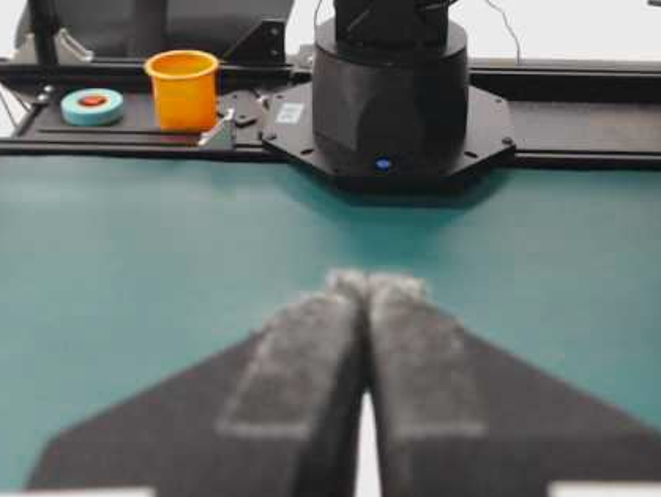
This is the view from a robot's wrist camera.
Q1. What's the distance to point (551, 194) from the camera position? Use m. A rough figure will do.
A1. 0.77 m or so.

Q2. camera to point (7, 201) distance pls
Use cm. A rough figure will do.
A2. Close to 76 cm.

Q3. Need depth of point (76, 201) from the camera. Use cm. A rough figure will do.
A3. Close to 76 cm.

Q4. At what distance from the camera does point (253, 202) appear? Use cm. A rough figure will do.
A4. Maybe 75 cm.

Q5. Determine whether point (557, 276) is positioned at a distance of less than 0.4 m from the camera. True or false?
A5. False.

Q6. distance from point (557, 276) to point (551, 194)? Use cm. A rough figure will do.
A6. About 11 cm apart.

